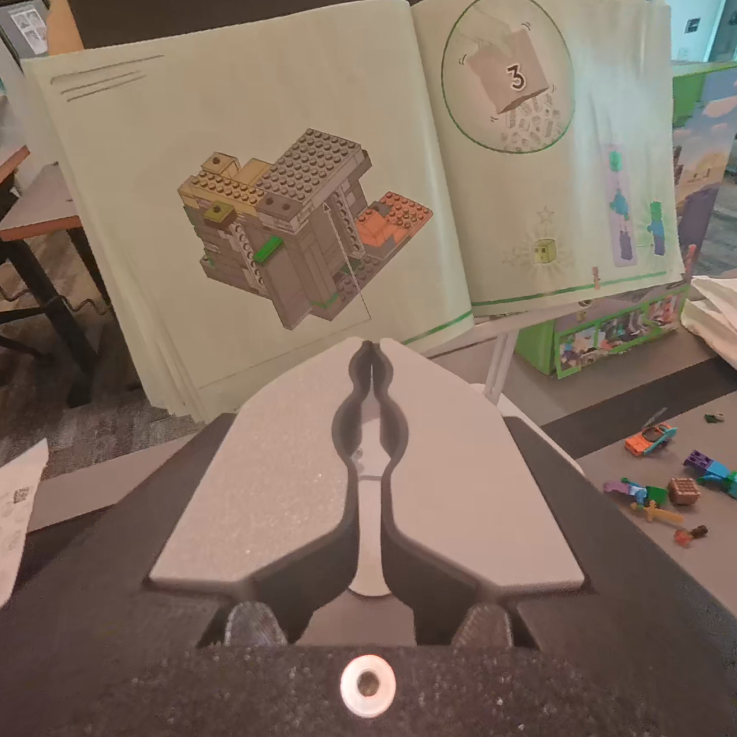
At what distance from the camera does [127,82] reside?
22.1 centimetres

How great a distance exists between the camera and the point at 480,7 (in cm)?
24.5

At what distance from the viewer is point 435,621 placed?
0.071 metres

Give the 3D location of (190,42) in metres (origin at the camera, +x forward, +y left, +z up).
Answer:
(0.222, 0.085, 0.157)

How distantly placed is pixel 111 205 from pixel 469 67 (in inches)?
7.97

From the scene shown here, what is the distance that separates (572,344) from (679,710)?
1.523ft

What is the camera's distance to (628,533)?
7.0 cm

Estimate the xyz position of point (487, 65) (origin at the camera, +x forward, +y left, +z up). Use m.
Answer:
(0.249, -0.066, 0.166)

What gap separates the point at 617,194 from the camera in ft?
0.944

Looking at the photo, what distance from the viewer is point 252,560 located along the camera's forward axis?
6.6 centimetres

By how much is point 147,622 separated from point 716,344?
0.590m

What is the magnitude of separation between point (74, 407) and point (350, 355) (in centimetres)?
190.3

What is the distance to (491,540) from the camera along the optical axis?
0.227 feet

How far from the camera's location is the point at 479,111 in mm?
252

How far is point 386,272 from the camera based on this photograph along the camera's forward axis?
0.787 feet

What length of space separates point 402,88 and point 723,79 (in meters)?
0.331

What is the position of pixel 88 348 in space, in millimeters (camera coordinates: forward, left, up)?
(1833, 1118, 79)
